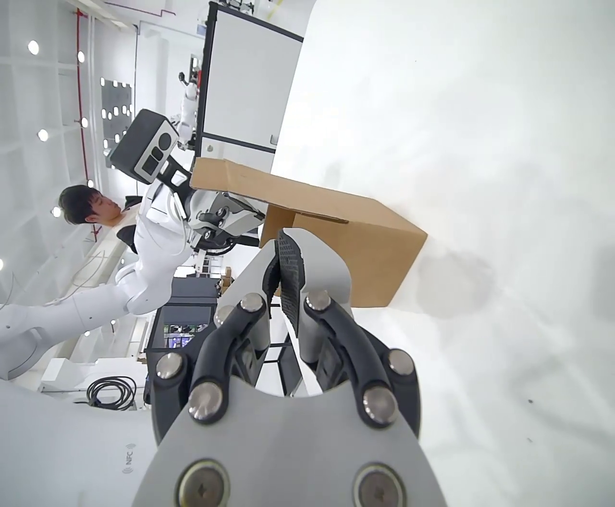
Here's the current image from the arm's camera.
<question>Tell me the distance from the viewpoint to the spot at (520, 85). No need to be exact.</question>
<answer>About 0.12 m.</answer>
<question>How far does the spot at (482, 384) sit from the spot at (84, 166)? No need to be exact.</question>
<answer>About 7.43 m.</answer>
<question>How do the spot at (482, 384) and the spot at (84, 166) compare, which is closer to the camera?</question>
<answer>The spot at (482, 384).</answer>
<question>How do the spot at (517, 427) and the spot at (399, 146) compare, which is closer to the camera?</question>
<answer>The spot at (517, 427).</answer>
